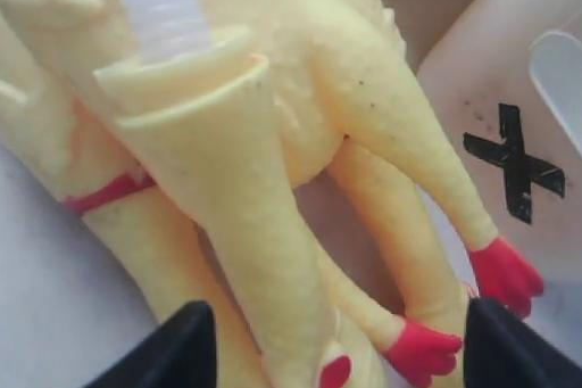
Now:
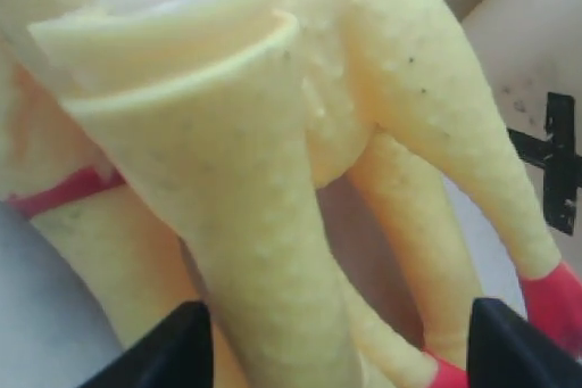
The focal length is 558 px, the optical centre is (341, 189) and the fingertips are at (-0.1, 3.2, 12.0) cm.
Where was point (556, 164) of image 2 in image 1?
[511, 163]
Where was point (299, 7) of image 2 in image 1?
[275, 50]
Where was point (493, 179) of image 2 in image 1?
[435, 170]
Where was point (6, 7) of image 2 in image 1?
[70, 58]
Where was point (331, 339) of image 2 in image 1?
[303, 283]
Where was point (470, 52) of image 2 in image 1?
[410, 76]
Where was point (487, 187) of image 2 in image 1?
[430, 177]
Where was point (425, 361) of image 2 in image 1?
[394, 319]
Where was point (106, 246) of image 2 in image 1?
[140, 235]
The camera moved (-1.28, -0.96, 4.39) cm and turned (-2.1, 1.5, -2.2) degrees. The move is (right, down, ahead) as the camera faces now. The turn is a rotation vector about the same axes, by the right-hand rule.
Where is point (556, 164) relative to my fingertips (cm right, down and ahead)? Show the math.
In image 1: (511, 163)
Lens distortion: small
Corrected for the turn = (511, 163) rotated by (2.1, -1.5, 2.2) degrees = (497, 149)
Parallax in x = 497 - 556 = -59 px
Pixels from centre = 497 - 341 = 156 px
Depth = (focal length * move right - pixels from centre * move ahead) / parallax = (558 * (-1.28) - 156 * 4.39) / (-59) = (-714.24 - 684.84) / (-59) = -1399.08 / (-59) = 23.7 cm
Right of the camera = (x - centre x) * depth / focal length = (556 - 341) * 23.7 / 558 = 9.1 cm
Down from the camera = (y - centre y) * depth / focal length = (164 - 189) * 23.7 / 558 = -1.1 cm
Offset = (right, down, depth) - fingertips = (9.1, -1.1, 23.7) - (-0.1, 3.2, 12.0) = (9.2, -4.3, 11.7) cm
Between the fingers? no
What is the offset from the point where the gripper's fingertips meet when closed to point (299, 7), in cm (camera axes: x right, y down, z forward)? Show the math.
In image 1: (275, 50)
Lens distortion: small
Corrected for the turn = (275, 50) rotated by (2.1, -1.5, 2.2) degrees = (265, 25)
Parallax in x = 265 - 299 = -34 px
Pixels from centre = 265 - 341 = -76 px
Depth = (focal length * move right - pixels from centre * move ahead) / parallax = (558 * (-1.28) - (-76) * 4.39) / (-34) = (-714.24 - (-333.64)) / (-34) = -380.6 / (-34) = 11.2 cm
Right of the camera = (x - centre x) * depth / focal length = (299 - 341) * 11.2 / 558 = -0.8 cm
Down from the camera = (y - centre y) * depth / focal length = (7 - 189) * 11.2 / 558 = -3.7 cm
Offset = (right, down, depth) - fingertips = (-0.8, -3.7, 11.2) - (-0.1, 3.2, 12.0) = (-0.7, -6.9, -0.8) cm
Between the fingers? no
